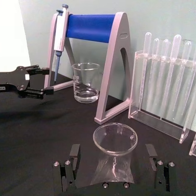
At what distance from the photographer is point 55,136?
15.09 inches

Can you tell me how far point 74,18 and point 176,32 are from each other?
29.0 centimetres

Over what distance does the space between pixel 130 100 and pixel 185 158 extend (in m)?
0.189

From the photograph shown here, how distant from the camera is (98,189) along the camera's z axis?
9.9 cm

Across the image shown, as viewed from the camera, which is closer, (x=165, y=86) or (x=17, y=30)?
(x=165, y=86)

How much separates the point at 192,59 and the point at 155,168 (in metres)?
0.286

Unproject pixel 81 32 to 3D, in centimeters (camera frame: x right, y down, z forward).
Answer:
(-4.7, -18.7, 46.3)

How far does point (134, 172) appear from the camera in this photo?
11.58 inches

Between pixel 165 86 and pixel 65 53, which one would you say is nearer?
pixel 165 86

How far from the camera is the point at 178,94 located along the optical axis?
40.5 centimetres

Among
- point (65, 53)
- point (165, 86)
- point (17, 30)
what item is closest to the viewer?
point (165, 86)

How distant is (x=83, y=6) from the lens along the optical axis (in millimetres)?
570

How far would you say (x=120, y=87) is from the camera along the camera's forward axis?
559mm

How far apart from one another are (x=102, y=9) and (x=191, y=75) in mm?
341

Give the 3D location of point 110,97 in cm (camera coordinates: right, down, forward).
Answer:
(4.6, -0.1, 58.3)

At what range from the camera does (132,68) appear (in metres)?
0.456

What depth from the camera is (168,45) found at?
34.0cm

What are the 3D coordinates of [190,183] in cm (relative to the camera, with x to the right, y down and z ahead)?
(16.3, 15.1, 27.3)

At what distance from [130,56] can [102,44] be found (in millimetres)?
161

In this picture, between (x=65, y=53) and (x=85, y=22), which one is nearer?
(x=85, y=22)

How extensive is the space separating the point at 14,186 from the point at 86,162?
12.7cm

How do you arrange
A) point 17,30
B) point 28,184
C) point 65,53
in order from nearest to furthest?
point 28,184 < point 65,53 < point 17,30

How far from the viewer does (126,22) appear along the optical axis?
378mm
